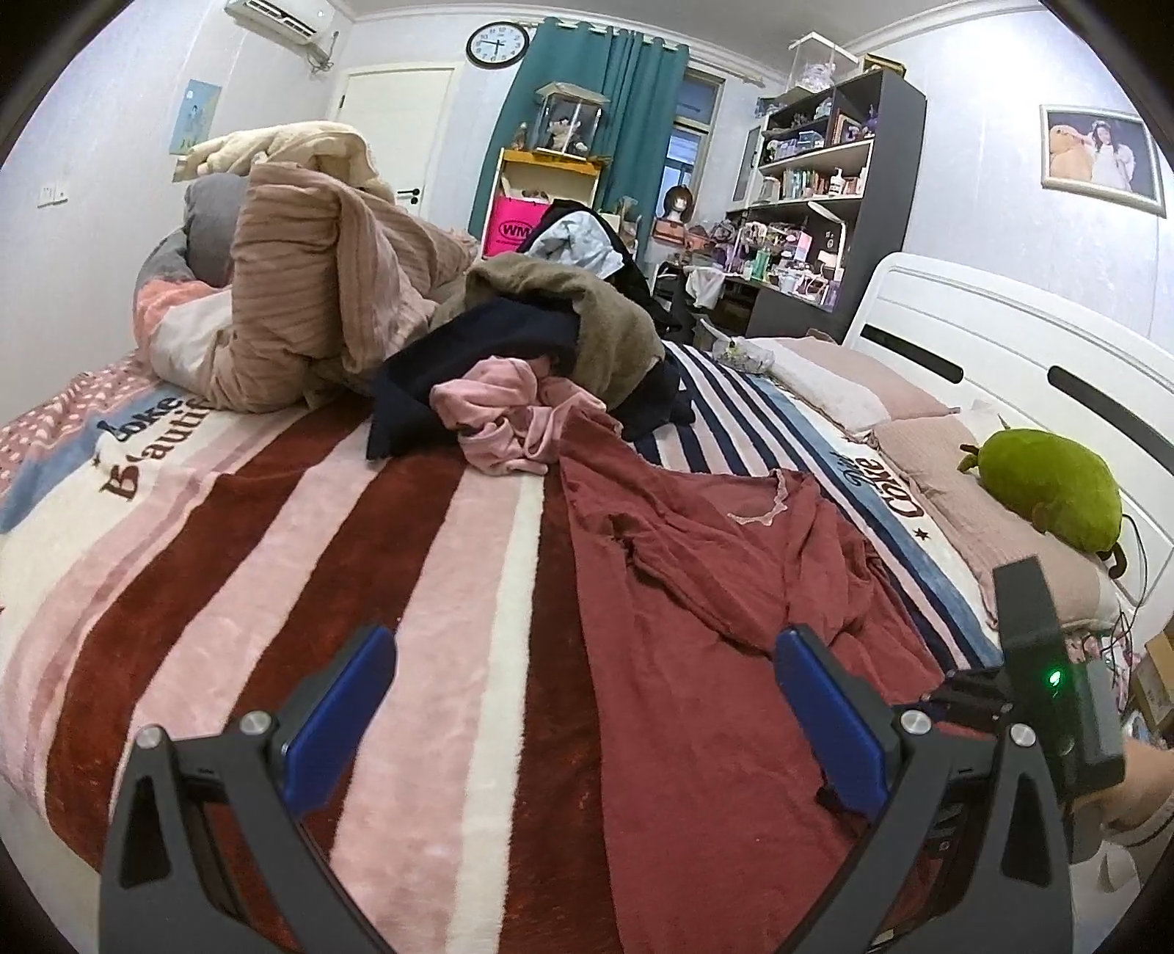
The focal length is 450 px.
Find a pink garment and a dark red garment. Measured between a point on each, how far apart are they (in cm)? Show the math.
Pink garment: at (507, 412), depth ≈ 43.3 cm
Dark red garment: at (723, 849), depth ≈ 16.2 cm
Difference in the image plane ≈ 29.4 cm
Depth difference = 43.3 - 16.2 = 27.1 cm
Straight-line distance = √(difference in the image plane² + depth difference²) = √(29.4² + 27.1²) = 40.0 cm
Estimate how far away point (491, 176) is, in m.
2.286
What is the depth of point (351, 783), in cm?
15.6
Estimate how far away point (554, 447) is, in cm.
45.6
